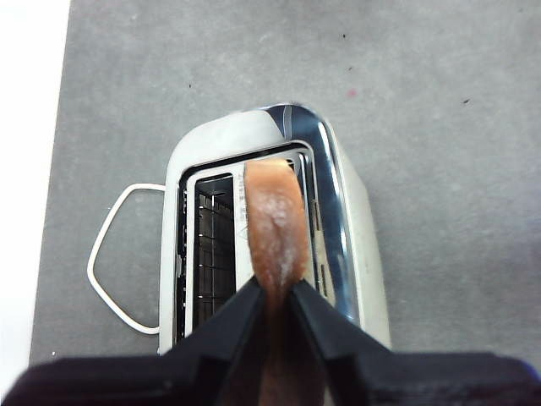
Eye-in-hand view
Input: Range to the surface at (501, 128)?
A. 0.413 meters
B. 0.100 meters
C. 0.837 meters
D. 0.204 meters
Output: A
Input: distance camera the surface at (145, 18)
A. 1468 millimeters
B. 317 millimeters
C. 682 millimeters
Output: C
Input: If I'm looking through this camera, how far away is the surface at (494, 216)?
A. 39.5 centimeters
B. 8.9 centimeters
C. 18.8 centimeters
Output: A
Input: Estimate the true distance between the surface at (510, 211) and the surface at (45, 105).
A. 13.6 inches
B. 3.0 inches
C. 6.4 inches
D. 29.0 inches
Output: D
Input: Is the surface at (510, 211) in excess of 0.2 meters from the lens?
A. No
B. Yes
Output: B
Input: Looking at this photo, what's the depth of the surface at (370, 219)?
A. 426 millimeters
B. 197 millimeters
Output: A
